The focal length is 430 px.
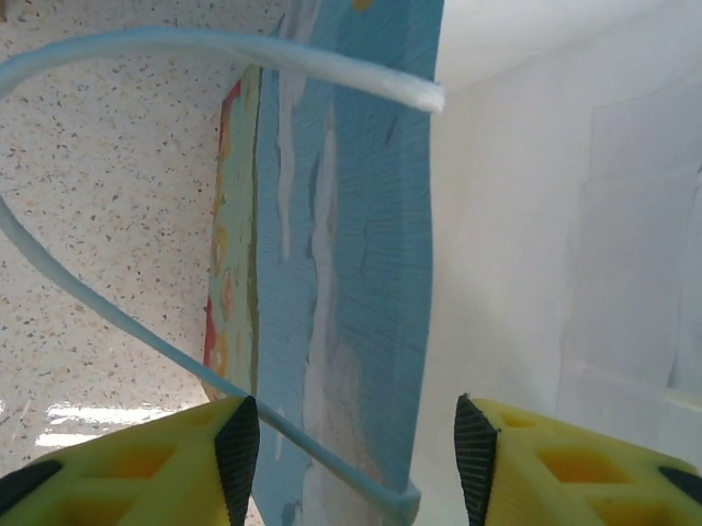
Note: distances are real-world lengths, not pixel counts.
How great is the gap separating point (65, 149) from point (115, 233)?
0.060 meters

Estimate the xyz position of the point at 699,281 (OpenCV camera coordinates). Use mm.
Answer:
(105, 6, 128)

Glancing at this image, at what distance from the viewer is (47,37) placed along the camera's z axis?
0.259 m

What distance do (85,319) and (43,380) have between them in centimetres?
4.5

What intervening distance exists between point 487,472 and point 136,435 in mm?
60

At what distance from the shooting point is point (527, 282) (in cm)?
18.8

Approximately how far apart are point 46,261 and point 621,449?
30.9cm

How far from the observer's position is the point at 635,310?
0.144 m

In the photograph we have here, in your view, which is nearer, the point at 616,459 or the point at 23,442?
the point at 616,459

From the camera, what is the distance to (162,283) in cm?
29.8

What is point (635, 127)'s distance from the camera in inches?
5.83

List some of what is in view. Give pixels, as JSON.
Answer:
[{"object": "paper bag", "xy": [351, 218]}]

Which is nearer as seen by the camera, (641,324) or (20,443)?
(641,324)

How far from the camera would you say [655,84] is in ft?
0.464

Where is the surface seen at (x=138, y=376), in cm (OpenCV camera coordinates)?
(-14.8, 8.0, 29.6)

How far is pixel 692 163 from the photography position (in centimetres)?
13.2

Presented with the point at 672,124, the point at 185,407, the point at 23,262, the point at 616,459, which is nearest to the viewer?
the point at 616,459

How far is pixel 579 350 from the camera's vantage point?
0.162 meters
